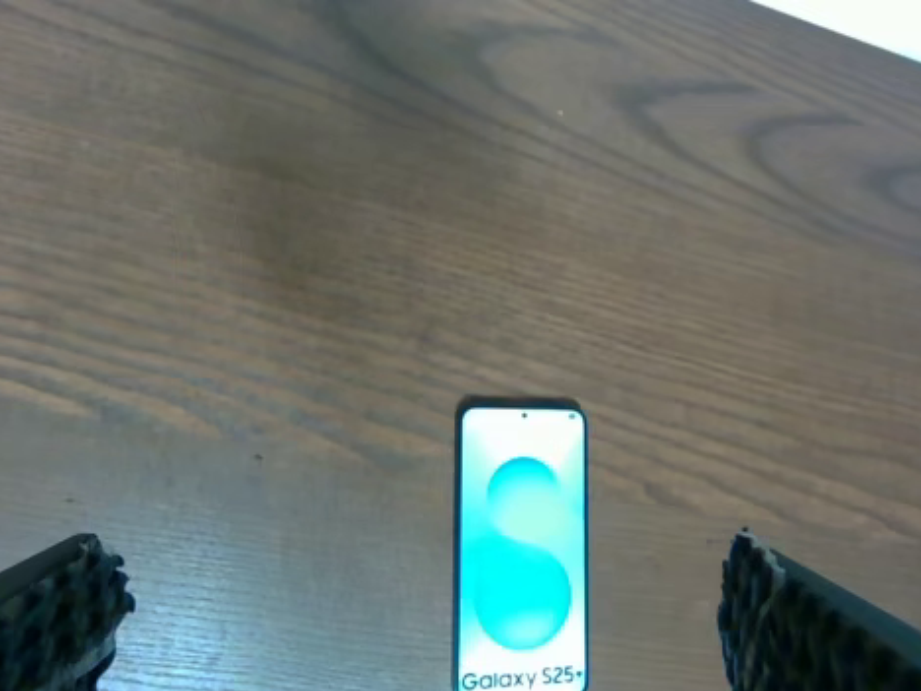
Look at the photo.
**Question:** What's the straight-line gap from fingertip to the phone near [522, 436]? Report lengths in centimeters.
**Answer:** 26.4

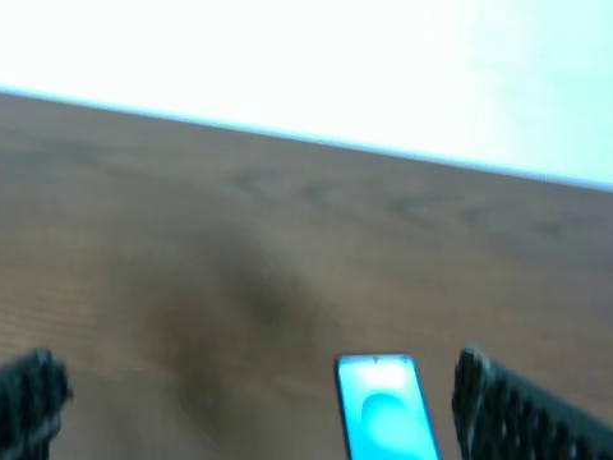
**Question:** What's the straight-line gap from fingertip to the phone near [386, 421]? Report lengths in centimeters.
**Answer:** 29.9

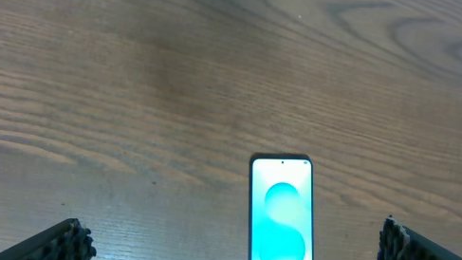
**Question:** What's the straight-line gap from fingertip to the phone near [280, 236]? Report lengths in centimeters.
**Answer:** 26.8

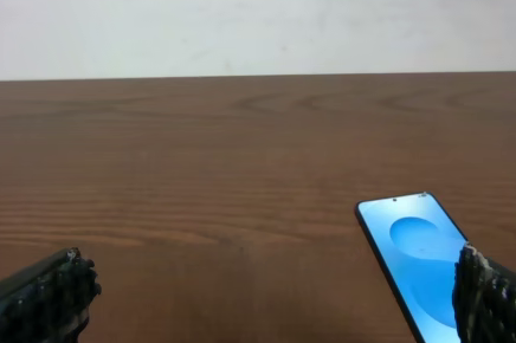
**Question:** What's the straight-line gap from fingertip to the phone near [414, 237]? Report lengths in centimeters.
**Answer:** 24.6

